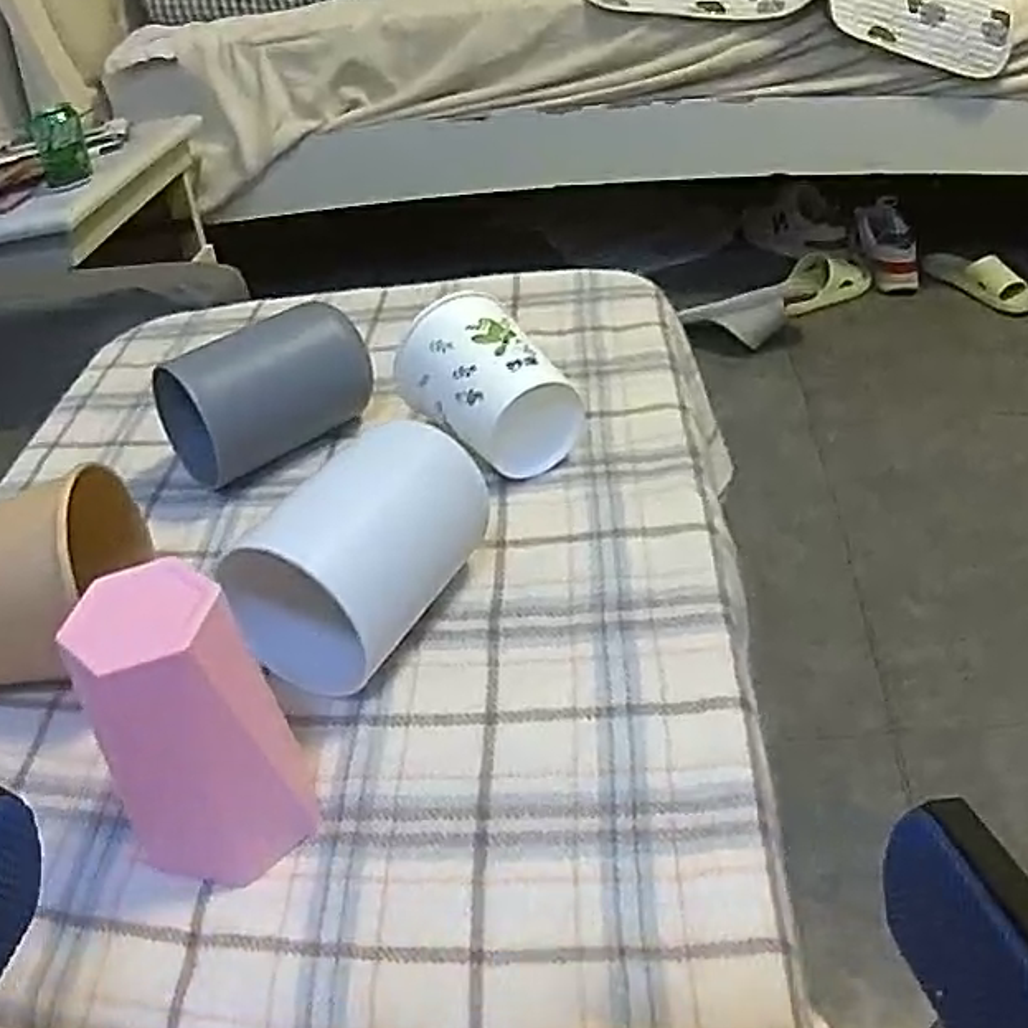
The dark grey cup @ <269, 388>: how wide (meters)? Roughly is fine.
Answer:
around 0.07 m
Depth reading at the white printed cup @ <471, 373> (meters)? Roughly is fine.
Answer:
around 0.47 m
Length of the dark grey cup @ <269, 388> (longest side) (meters)? Roughly is fine.
Answer:
around 0.12 m
Say which is nearer to the lens: the pink hexagonal cup @ <197, 738> or the dark grey cup @ <269, 388>.
Answer:
the pink hexagonal cup
